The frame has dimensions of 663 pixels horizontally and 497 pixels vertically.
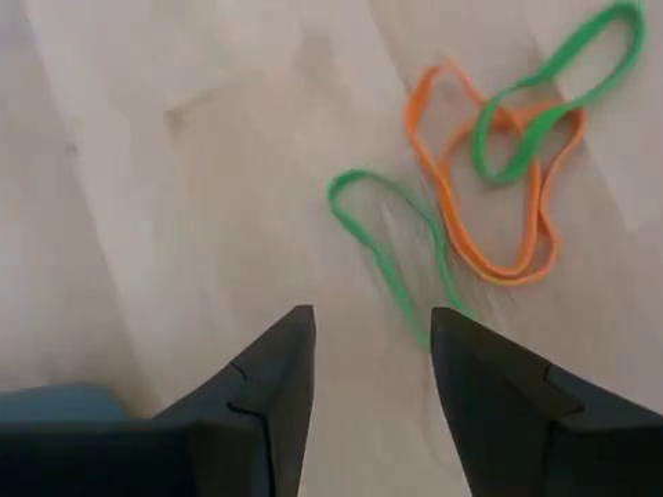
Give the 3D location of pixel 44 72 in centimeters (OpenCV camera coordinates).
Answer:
(-13.2, -8.1, 20.4)

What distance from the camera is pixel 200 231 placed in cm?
18.3

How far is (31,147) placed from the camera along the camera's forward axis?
0.666 feet

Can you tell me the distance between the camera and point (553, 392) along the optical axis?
2.64 inches

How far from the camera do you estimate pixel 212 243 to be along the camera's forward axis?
182 mm

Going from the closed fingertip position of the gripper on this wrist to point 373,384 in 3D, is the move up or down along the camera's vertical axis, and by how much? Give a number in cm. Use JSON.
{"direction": "down", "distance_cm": 3.1}

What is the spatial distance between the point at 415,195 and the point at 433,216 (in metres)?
0.010

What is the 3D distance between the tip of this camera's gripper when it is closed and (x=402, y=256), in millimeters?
61

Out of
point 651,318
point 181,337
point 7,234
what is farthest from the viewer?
point 7,234

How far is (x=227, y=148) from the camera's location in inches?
7.19

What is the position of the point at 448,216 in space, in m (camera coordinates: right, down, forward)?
(0.041, -0.011, 0.159)

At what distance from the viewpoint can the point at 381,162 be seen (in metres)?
0.169

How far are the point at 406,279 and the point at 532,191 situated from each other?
0.053 metres

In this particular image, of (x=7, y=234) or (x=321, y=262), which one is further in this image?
(x=7, y=234)

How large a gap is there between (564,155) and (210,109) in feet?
0.446

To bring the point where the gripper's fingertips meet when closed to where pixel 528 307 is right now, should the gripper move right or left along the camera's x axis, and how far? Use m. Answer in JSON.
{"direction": "right", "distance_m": 0.058}

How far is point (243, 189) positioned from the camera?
0.591ft

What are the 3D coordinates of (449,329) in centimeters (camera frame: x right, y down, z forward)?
(2.5, 1.7, 9.3)

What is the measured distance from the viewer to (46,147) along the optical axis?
0.201 meters

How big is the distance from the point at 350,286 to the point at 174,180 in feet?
0.283

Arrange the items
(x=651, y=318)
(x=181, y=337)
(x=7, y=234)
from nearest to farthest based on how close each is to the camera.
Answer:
(x=651, y=318)
(x=181, y=337)
(x=7, y=234)

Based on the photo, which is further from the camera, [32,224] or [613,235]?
[32,224]

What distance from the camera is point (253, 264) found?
0.582 feet

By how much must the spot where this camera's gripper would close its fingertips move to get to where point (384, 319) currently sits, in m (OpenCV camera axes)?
(0.010, 0.007, 0.056)

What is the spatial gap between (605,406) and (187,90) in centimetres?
18.3

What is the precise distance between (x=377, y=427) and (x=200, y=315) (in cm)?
8.1
